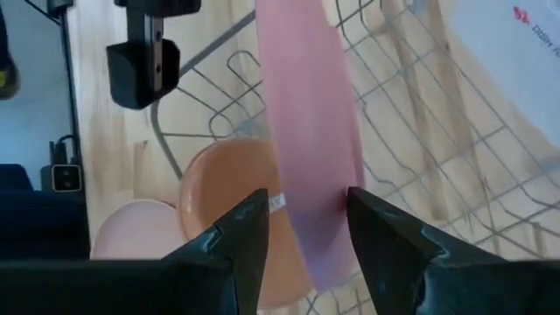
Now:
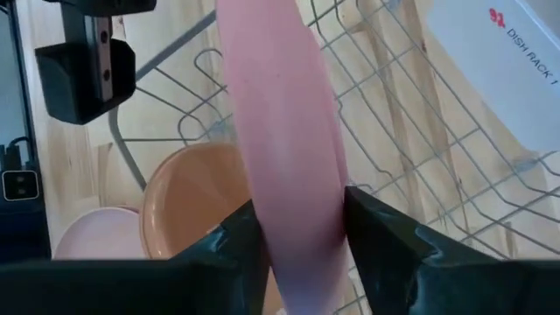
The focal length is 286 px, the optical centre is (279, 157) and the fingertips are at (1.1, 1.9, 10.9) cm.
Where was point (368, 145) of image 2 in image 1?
[392, 142]
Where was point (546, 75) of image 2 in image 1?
out of view
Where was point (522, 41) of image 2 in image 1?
[547, 37]
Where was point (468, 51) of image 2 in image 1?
[492, 49]
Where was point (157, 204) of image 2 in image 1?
[193, 194]
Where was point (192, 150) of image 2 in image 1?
[224, 144]
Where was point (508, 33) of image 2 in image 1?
[533, 30]
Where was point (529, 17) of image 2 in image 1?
[554, 13]
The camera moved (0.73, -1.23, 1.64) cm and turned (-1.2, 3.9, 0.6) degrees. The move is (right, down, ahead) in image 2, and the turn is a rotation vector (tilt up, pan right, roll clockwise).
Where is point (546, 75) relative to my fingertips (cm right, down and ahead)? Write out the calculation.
In image 1: out of view, so can't triangulate
Depth by eye ≈ 20.8 cm
Right of the camera ≈ 19.7 cm
Down from the camera ≈ -6.0 cm
Offset = (right, down, depth) − fingertips = (19.7, -6.0, 20.8) − (1.1, 1.9, 10.9) = (18.6, -7.9, 9.9) cm
Is that point where the fingertips would close? no
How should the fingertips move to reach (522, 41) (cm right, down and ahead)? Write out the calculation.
In image 1: (547, 37)
Lens distortion: small
Corrected for the turn = (547, 37) rotated by (1.2, -3.9, -0.6) degrees = (513, 35)
Parallax in x = 513 − 522 = -9 px, too small to triangulate
Depth by eye ≈ 20.8 cm
Right of the camera ≈ 17.9 cm
Down from the camera ≈ -8.5 cm
Offset = (right, down, depth) − fingertips = (17.9, -8.5, 20.8) − (1.1, 1.9, 10.9) = (16.8, -10.4, 9.9) cm
Is that point where the fingertips would close? no
